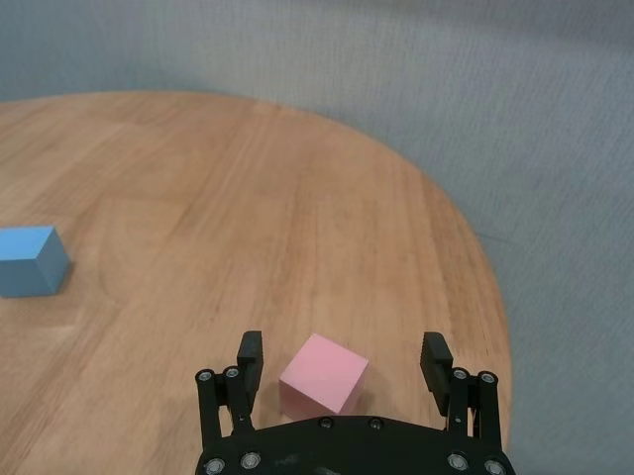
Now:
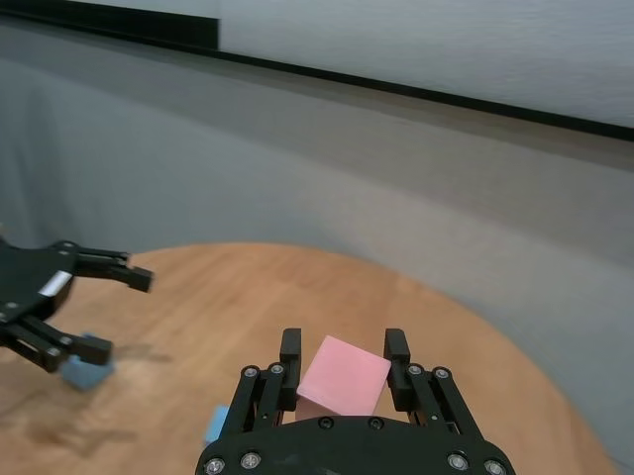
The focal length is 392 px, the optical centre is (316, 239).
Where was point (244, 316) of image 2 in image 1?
[62, 160]
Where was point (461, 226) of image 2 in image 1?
[304, 20]
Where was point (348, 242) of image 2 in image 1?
[194, 77]
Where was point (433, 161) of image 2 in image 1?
out of view
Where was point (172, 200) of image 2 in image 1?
out of view
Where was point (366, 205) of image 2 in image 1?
[200, 22]
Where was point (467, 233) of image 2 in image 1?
[312, 27]
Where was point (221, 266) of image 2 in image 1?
[32, 120]
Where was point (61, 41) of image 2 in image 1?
out of view
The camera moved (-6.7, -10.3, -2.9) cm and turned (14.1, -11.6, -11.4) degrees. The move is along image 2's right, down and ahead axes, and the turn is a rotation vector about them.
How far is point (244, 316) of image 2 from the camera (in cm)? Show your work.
In image 1: (62, 160)
Lens distortion: small
Corrected for the turn = (62, 160) rotated by (-14.1, 11.6, 11.4) degrees = (177, 225)
Disparity in y = 225 - 316 = -91 px
Pixels from centre = 225 - 239 = -14 px
Depth = (focal length × move down - pixels from centre × move ahead) / disparity = (392 × (-10.3) - (-14) × (-2.9)) / (-91) = (-4037.6 - 40.6) / (-91) = -4078.2 / (-91) = 44.8 cm
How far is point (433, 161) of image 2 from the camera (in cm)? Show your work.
In image 1: out of view, so can't triangulate
Depth by eye ≈ 48.2 cm
